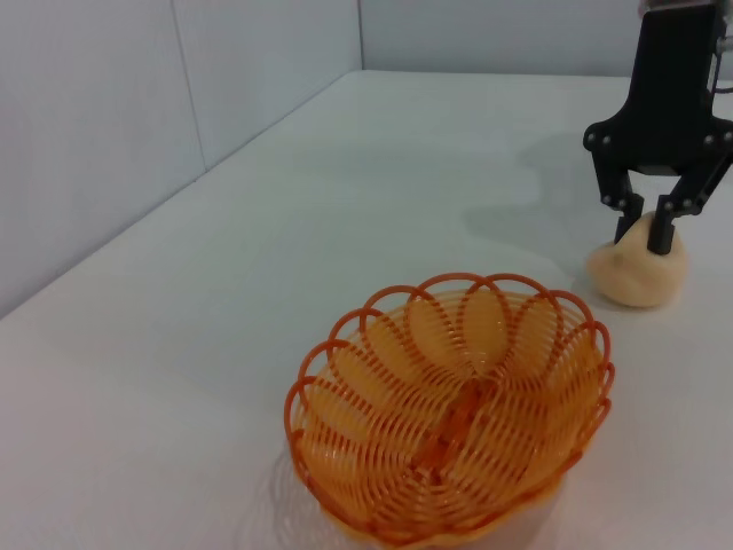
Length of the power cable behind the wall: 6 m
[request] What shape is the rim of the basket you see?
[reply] It is rounded with a scalloped, looping edge.
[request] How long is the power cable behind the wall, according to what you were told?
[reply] 6 m
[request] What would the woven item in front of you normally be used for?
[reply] It is normally used for holding or serving things such as bread or fruit.
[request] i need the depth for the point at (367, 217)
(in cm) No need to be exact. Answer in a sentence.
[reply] The depth is 52 cm.
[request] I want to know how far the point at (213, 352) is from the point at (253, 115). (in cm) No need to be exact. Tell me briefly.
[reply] Somewhere around 34 cm.
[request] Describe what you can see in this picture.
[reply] An orange woven basket sits on a white surface, while a black robotic gripper at the upper right is at a pale, rounded object.
